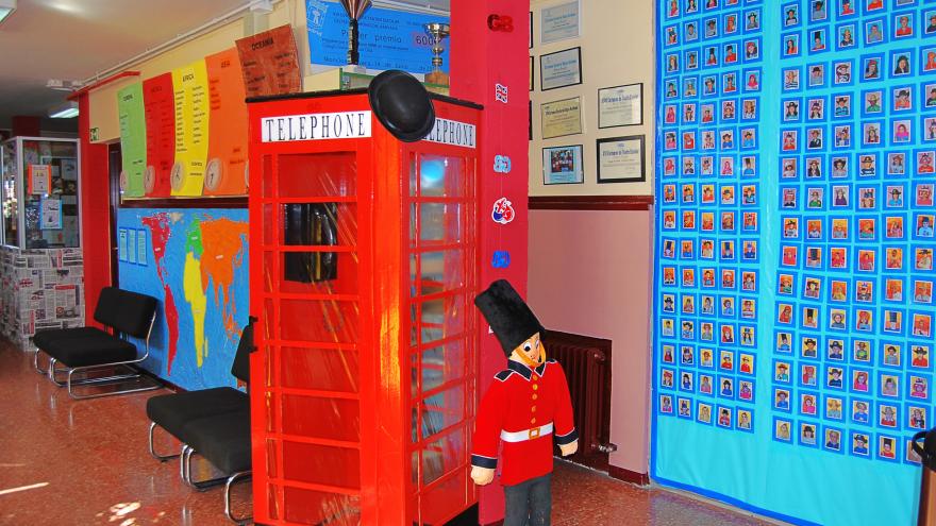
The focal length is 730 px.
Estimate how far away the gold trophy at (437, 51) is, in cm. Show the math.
Endpoints: (437, 22), (437, 85)
True span ≈ 34.4 cm
Span in the image = 85 - 22 = 63 px
Depth = focal length × true span / span in the image = 730 × 34.4 / 63 = 398.6 cm
